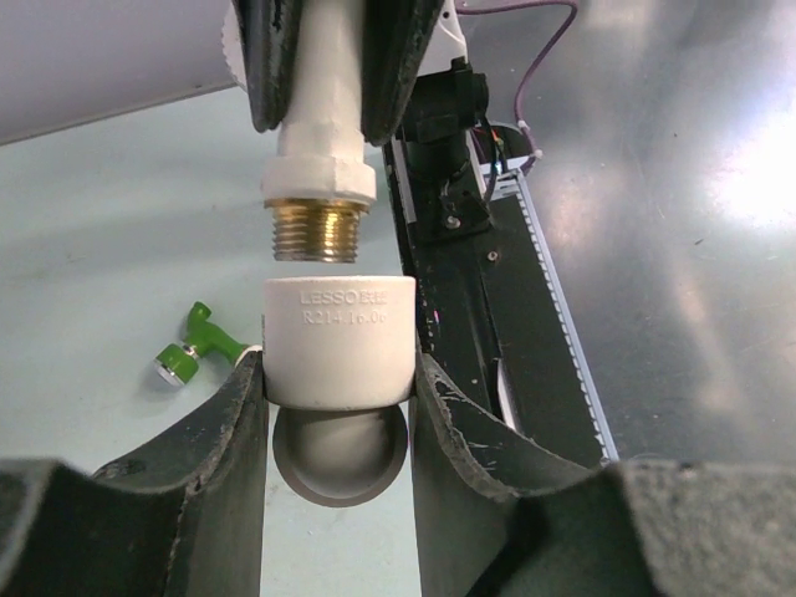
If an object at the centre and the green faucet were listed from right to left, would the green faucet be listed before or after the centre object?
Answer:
after
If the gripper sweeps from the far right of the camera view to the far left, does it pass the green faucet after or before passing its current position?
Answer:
after
